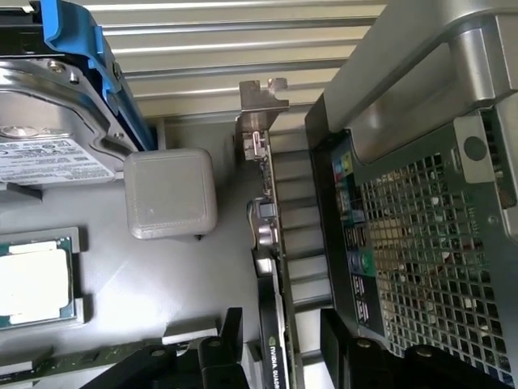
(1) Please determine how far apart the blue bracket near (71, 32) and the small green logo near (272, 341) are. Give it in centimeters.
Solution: Roughly 15.2 centimeters
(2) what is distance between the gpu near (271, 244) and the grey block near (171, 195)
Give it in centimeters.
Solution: Roughly 7.7 centimeters
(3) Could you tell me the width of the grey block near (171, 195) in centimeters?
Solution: Roughly 2.9 centimeters
